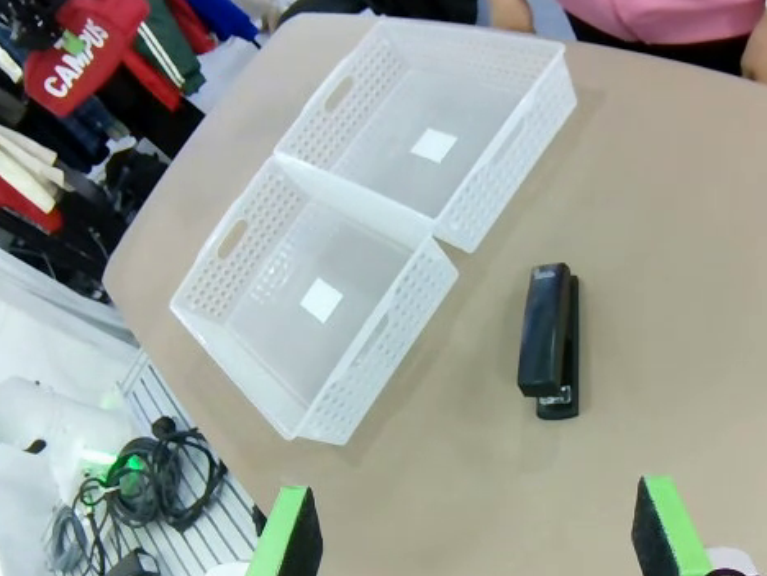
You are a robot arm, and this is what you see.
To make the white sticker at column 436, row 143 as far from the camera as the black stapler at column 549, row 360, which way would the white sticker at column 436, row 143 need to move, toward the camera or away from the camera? toward the camera
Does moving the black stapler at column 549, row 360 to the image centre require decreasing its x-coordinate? yes
